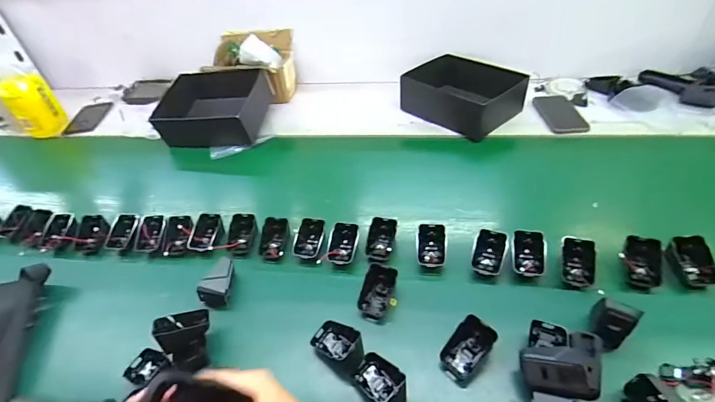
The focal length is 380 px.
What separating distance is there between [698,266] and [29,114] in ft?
4.816

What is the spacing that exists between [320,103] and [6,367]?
80.6cm

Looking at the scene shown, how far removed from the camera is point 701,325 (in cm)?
57.0

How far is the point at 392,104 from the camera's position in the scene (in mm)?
995

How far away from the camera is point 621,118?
0.820 meters

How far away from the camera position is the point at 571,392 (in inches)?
15.61

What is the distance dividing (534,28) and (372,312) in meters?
1.104

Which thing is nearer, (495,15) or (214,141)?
(214,141)

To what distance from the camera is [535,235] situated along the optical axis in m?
0.570

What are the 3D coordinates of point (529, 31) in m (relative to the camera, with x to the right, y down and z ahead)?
(0.547, -0.539, 1.207)

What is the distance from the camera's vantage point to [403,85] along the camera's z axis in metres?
0.901

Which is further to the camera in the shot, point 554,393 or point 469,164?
point 469,164

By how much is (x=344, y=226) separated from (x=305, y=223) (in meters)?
0.069

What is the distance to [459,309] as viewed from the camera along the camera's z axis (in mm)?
649

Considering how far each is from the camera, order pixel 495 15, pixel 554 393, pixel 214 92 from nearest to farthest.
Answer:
pixel 554 393
pixel 214 92
pixel 495 15

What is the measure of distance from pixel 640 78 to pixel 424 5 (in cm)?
78.3

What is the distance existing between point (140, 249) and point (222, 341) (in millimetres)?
232

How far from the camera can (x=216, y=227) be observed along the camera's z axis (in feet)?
2.188

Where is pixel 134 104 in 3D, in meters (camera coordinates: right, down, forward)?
(-0.667, -0.287, 1.133)

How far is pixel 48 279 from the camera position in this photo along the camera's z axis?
24.57 inches

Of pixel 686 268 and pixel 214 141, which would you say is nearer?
pixel 686 268

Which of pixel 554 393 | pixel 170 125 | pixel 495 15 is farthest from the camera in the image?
pixel 495 15

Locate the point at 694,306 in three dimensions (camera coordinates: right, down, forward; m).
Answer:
(0.518, 0.162, 0.583)
